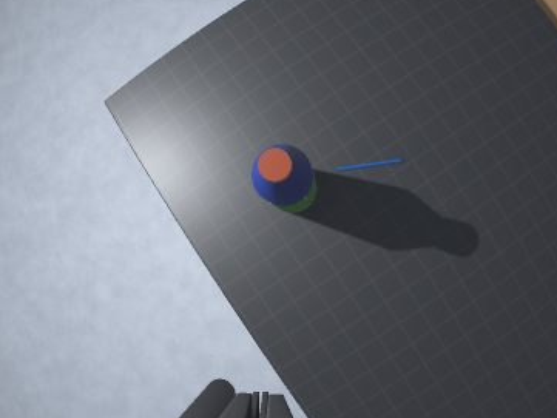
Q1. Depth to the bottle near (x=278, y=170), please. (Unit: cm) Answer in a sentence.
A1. Its depth is about 41.2 cm.

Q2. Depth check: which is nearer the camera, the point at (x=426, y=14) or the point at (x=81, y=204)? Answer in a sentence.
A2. The point at (x=426, y=14) is nearer the lens.

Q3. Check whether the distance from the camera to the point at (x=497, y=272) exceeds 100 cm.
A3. No

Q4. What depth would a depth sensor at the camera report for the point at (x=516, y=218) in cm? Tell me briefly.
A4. Close to 56.7 cm.

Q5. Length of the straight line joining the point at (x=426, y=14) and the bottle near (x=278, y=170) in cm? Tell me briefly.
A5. Estimated: 37.5 cm.

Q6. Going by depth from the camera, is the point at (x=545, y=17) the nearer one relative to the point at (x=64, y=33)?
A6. Yes

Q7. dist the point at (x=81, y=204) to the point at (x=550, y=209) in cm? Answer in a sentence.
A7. They're about 127.3 cm apart.

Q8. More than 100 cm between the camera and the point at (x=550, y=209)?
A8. No

